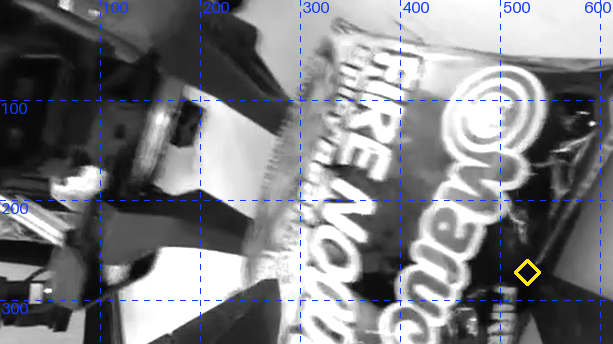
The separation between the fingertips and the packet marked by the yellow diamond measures 0.031 m.
